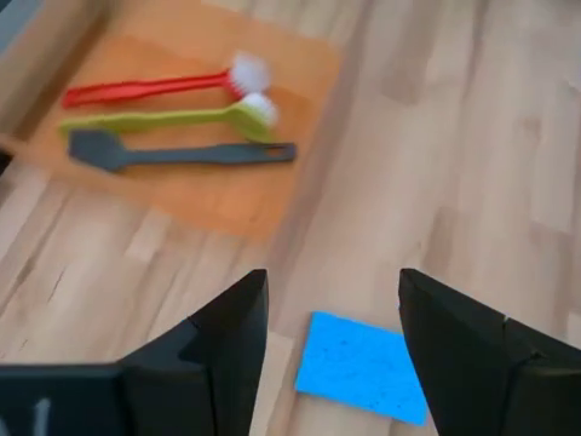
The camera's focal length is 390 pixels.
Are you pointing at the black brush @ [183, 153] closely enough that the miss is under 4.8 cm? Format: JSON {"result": false}
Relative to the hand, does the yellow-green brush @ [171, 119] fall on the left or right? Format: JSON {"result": "left"}
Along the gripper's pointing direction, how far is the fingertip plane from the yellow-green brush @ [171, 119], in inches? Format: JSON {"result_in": 10.9}
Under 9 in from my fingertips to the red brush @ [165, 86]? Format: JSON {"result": false}
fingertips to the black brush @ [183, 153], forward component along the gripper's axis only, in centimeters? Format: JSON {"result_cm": 26.0}
